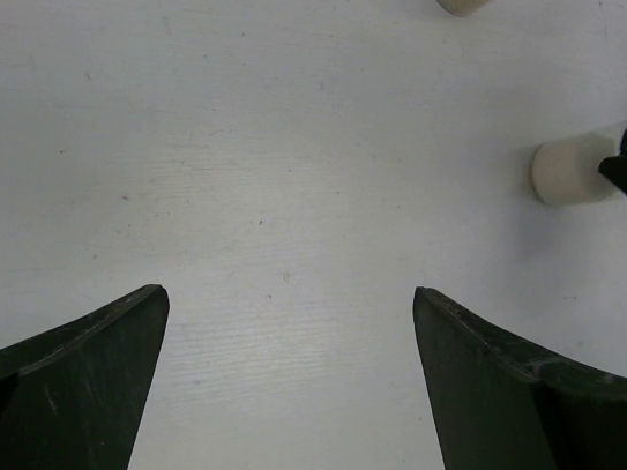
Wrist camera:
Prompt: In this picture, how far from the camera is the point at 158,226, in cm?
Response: 30.8 cm

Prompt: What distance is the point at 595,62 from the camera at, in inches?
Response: 18.9 in

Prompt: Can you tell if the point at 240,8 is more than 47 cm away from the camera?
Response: no

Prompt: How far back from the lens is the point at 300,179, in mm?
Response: 350 mm

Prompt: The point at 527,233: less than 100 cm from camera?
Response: yes

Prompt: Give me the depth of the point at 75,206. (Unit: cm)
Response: 28.8 cm

